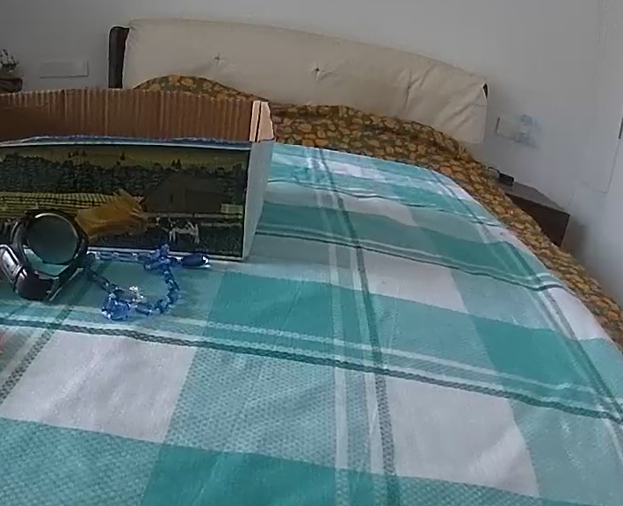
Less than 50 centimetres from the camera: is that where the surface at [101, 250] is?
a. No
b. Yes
b
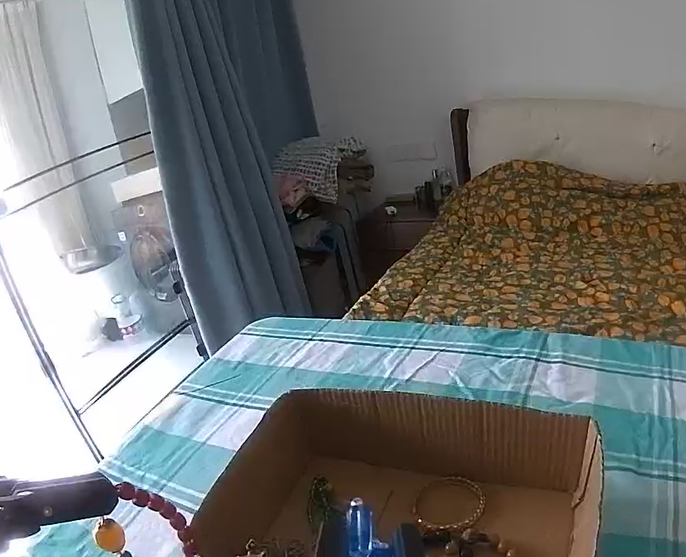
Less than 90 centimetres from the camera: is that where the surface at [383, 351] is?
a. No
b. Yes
b
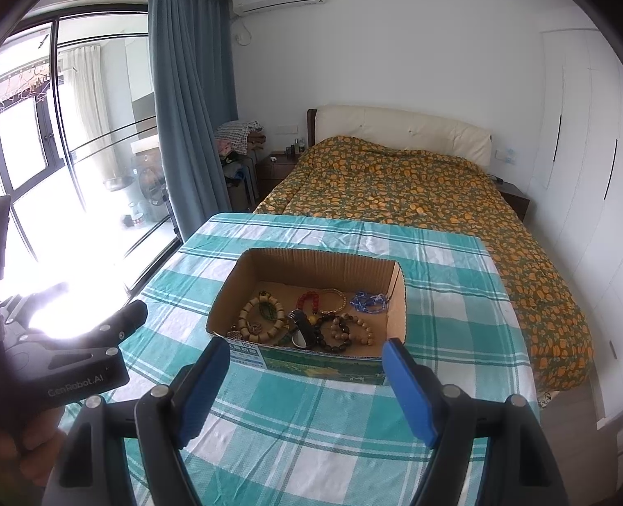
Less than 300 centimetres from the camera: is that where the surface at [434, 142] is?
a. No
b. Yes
b
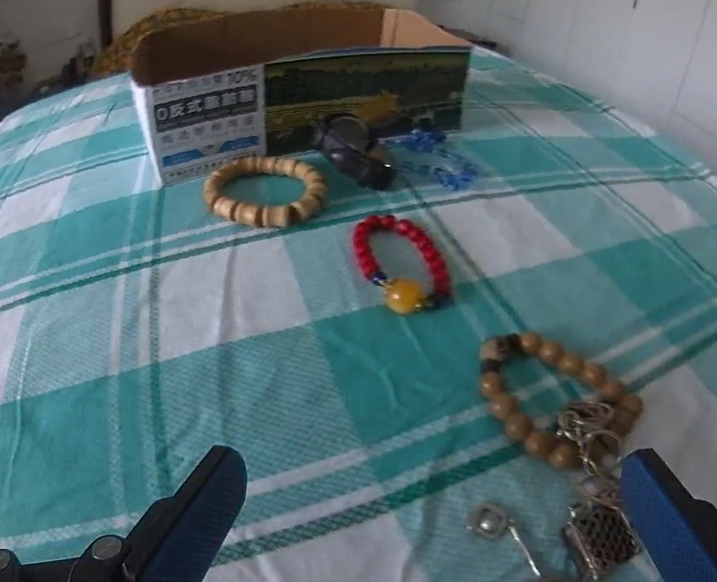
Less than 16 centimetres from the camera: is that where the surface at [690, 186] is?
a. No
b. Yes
a
